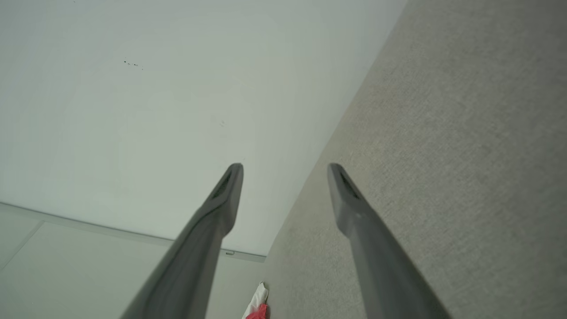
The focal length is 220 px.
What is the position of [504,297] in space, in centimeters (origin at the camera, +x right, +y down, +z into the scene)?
(12.7, 8.0, 11.4)

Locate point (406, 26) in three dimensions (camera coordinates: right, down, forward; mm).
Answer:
(166, -175, 282)

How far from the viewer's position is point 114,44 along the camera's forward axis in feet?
1.690

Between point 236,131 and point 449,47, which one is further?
point 236,131

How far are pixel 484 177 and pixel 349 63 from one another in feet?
1.470

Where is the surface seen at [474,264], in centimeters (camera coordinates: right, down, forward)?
(12.3, 6.9, 13.3)

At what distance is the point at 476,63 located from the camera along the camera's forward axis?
165 millimetres

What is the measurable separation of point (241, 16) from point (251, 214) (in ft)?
2.170

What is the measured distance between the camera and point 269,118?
0.614m

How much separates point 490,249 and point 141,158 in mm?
846

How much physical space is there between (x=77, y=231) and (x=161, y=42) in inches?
34.93

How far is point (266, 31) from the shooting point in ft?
1.606

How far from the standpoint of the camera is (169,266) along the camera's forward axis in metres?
0.060

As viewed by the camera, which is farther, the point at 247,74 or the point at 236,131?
the point at 236,131

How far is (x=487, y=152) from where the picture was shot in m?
0.142

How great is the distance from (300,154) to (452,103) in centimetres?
51.0

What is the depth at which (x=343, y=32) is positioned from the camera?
0.481 meters

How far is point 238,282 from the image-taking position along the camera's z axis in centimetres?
92.2

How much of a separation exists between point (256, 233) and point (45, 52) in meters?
0.883

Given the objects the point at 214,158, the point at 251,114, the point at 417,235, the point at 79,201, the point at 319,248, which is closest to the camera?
the point at 417,235

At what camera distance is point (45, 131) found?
2.163 ft

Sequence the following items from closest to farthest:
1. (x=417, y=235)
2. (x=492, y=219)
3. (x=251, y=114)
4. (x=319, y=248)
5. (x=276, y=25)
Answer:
(x=492, y=219) < (x=417, y=235) < (x=319, y=248) < (x=276, y=25) < (x=251, y=114)

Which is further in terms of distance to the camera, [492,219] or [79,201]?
[79,201]
